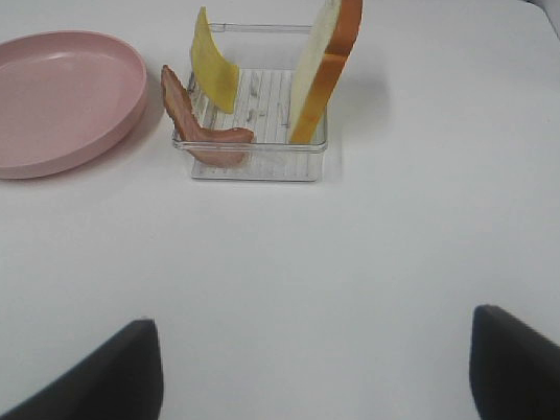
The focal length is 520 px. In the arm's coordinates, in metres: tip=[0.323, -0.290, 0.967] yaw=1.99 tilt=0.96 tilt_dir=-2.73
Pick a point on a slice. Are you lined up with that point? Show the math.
Slice: pixel (332, 38)
Spot straight below the gripper: below the picture
Offset right in the picture ≈ 0.027 m
Offset up in the picture ≈ 0.311 m
Picture right, in the arm's axes = (cos(yaw), sin(yaw)) = (cos(1.99), sin(1.99)) = (-0.407, 0.913)
Picture up, in the arm's axes = (-sin(yaw), cos(yaw)) = (-0.913, -0.407)
Move = offset right × picture right + offset up × picture up = 0.027 × (-0.407, 0.913) + 0.311 × (-0.913, -0.407) = (-0.295, -0.102) m
Target = tip + move = (0.323, -0.290) + (-0.295, -0.102) = (0.028, -0.392) m
Length of the move = √((-0.295)² + (-0.102)²) = 0.312 m
Lined up (within 0.02 m)? 0.312 ≥ 0.02, so no
